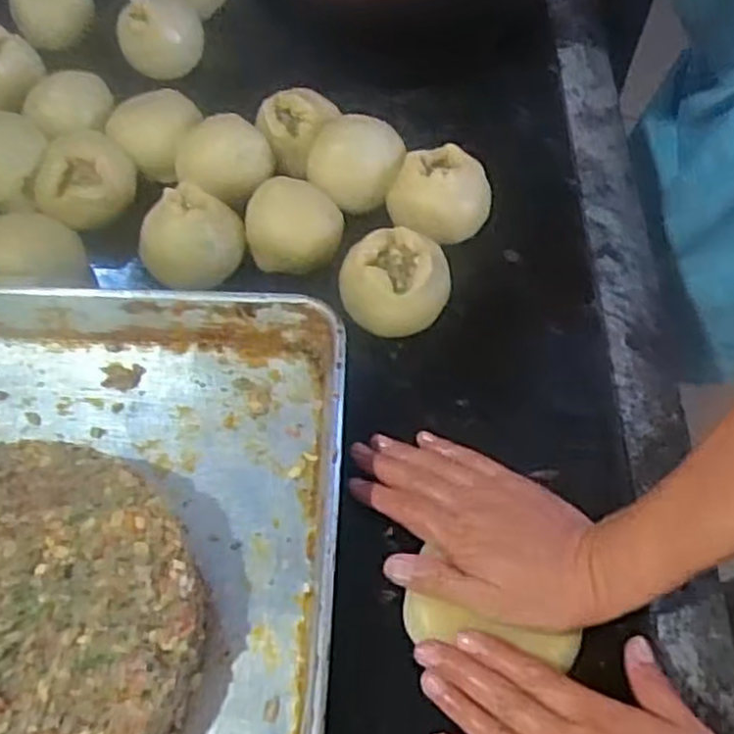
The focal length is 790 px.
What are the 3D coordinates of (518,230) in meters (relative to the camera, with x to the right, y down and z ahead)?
(0.124, -0.111, 0.640)

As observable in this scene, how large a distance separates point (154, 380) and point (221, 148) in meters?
0.20

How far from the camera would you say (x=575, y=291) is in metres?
0.62

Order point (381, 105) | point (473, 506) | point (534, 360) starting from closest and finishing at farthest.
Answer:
point (473, 506)
point (534, 360)
point (381, 105)

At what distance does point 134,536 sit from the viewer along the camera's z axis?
426 millimetres

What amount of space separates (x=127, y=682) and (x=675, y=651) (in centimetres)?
31.5

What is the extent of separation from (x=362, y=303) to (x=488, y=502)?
0.554 ft

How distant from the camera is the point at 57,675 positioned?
1.267 feet

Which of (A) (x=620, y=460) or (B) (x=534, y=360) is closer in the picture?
(A) (x=620, y=460)

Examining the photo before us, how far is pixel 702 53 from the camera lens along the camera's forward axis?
792mm

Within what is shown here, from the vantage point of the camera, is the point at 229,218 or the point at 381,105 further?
the point at 381,105

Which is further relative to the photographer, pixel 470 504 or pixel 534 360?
pixel 534 360

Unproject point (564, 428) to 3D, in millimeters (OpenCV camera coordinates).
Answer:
(135, 42, 536)

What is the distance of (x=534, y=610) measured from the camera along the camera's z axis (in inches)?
16.90

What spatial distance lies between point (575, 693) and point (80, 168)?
0.49m

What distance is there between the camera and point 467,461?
19.74 inches

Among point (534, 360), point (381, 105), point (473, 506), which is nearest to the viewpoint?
point (473, 506)

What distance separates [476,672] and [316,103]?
43.5 centimetres

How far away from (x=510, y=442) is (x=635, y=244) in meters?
0.24

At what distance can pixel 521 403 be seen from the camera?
552mm

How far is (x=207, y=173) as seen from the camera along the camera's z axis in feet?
1.99

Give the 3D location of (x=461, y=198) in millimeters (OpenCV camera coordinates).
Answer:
(71, -127, 592)

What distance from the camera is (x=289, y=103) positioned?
0.63 metres
